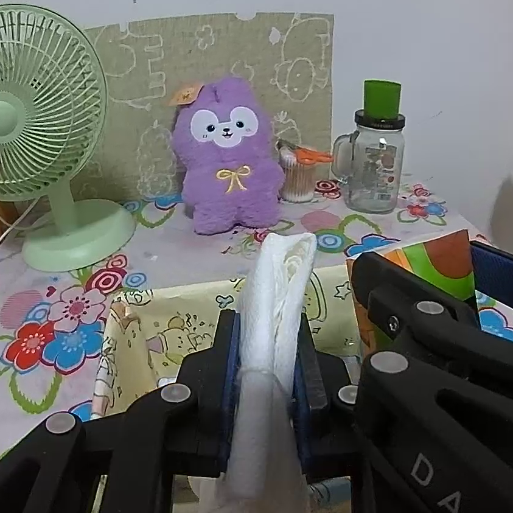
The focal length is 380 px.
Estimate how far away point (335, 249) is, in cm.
45.6
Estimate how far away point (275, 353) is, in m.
0.086
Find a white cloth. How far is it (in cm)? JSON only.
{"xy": [260, 501], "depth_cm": 6.7}
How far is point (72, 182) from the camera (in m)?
0.568
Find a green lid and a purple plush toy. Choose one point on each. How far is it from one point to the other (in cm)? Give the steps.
Green lid: at (381, 97), depth ≈ 45.9 cm
Purple plush toy: at (223, 135), depth ≈ 48.1 cm
Gap in the image plane ≈ 21.7 cm
Depth gap = 48.1 − 45.9 = 2.2 cm
Straight-line distance = √(gap in the image plane² + depth gap²) = √(21.7² + 2.2²) = 21.8 cm
